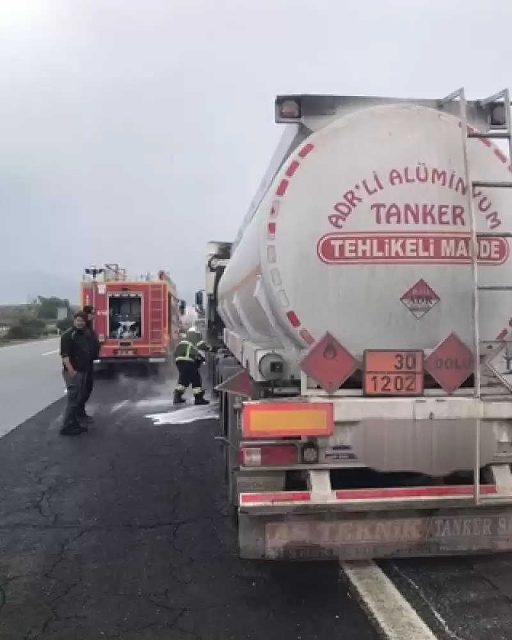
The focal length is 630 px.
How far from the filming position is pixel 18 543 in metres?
4.66

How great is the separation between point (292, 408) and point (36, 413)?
8.37 meters

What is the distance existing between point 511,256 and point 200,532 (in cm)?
301

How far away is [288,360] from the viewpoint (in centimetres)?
398

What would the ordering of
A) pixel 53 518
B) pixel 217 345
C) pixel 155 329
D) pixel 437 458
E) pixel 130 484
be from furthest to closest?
pixel 155 329
pixel 217 345
pixel 130 484
pixel 53 518
pixel 437 458

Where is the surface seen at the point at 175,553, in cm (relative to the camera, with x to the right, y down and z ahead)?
(-56, 164, 442)

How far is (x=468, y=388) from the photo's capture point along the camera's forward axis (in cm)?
374

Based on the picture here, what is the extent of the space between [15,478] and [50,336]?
47024 mm

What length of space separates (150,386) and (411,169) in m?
12.2

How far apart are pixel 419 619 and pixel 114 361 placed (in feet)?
47.4

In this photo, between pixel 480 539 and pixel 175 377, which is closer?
pixel 480 539

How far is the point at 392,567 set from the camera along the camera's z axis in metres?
4.04

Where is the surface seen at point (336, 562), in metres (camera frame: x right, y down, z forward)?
(0.53, 1.60, 4.17)

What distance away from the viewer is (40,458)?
7.39 m

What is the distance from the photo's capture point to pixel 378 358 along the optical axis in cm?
366

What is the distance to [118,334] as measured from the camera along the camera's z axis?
55.8 ft

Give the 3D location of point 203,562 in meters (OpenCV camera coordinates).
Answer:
(-0.36, 1.63, 4.26)

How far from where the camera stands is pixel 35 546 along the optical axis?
4.59 m

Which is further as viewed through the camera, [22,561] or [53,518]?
[53,518]

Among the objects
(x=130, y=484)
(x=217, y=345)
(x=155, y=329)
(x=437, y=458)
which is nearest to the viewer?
(x=437, y=458)

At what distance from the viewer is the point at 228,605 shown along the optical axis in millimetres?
3598

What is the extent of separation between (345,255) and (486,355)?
1022 mm

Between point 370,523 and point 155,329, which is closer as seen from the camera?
point 370,523
